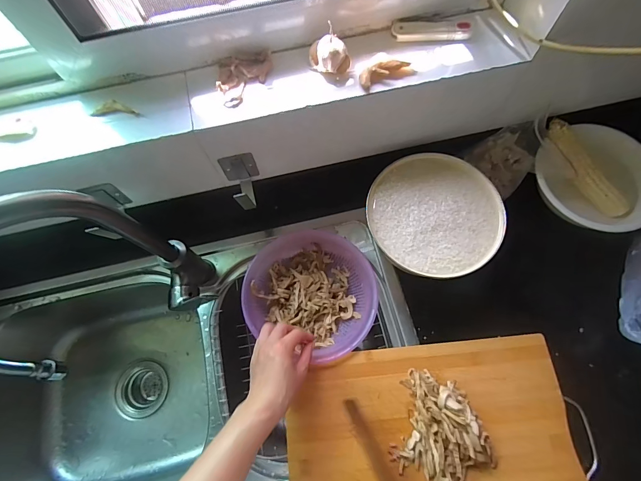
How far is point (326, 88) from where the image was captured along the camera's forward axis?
0.437 meters

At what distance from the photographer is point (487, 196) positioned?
520 millimetres

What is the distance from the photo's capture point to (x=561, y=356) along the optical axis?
21.05 inches

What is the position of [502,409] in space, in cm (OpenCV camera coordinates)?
(26.1, 24.2, 49.1)

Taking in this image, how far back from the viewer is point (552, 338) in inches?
21.32

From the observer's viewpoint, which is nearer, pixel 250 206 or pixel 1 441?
pixel 250 206

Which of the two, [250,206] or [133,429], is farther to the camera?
[133,429]

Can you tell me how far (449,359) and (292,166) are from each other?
385mm

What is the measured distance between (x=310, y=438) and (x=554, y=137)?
59.9 cm

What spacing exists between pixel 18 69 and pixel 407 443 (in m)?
0.680

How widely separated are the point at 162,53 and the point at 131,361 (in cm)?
60.9

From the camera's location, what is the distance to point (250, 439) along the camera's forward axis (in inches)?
14.96

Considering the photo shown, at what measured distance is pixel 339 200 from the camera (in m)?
0.758

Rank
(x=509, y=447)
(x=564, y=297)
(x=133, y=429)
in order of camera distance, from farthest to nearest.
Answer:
(x=133, y=429), (x=564, y=297), (x=509, y=447)

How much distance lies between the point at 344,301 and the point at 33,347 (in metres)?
0.618

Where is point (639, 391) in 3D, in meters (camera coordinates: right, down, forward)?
(0.480, 0.227, 0.516)

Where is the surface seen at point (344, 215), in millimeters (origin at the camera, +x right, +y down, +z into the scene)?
(44, -45, 621)

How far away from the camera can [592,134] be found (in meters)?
0.545

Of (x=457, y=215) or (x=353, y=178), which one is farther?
(x=353, y=178)

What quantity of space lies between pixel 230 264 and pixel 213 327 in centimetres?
10.9

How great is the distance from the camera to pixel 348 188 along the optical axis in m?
0.751

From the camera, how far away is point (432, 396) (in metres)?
0.481

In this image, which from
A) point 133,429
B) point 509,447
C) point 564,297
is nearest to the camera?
point 509,447
